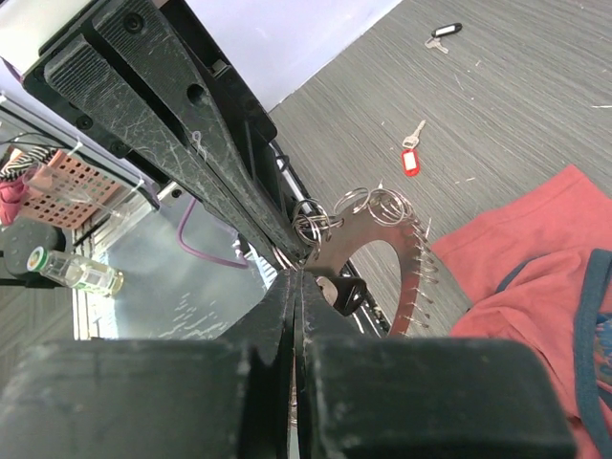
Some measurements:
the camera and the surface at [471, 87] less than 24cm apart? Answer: nope
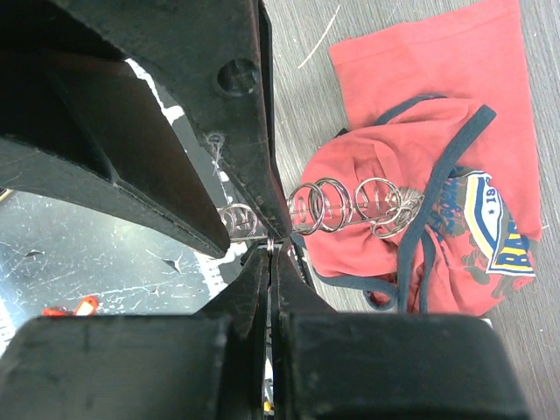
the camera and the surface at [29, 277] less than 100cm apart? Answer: yep
